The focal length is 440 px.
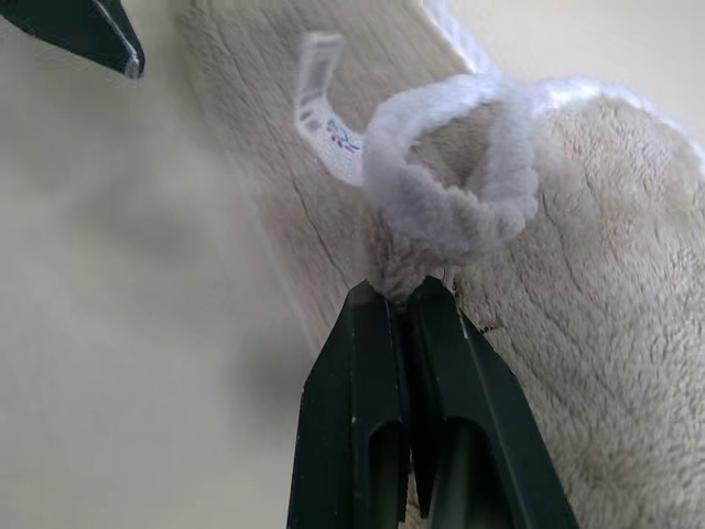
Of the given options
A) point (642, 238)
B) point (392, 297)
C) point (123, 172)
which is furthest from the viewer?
point (123, 172)

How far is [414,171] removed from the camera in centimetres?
6.8

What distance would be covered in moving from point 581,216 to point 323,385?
72 mm

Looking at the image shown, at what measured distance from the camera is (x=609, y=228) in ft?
0.321

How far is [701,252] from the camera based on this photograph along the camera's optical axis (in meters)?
0.097

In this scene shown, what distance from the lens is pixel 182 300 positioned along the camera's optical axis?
11.9 centimetres

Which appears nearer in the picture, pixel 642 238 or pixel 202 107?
pixel 642 238

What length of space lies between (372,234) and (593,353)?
0.052 m

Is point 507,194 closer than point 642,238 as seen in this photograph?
Yes

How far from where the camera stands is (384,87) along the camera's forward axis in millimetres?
136

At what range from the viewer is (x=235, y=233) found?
12.5 centimetres

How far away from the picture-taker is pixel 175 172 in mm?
134

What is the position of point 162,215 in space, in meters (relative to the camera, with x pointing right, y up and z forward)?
(-0.055, 0.014, 0.129)

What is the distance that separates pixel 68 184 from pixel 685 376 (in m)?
0.164

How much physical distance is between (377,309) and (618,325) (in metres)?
0.054

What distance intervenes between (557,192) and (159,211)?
10.9cm

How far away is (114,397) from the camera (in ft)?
0.349

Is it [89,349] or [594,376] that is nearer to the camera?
[594,376]

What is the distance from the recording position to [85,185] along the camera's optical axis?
0.430 feet

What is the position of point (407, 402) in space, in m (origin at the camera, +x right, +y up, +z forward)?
(0.009, -0.020, 0.062)

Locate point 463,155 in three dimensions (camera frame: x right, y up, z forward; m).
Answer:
(0.024, 0.022, 0.089)

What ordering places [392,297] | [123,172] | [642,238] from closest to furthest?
[392,297] < [642,238] < [123,172]
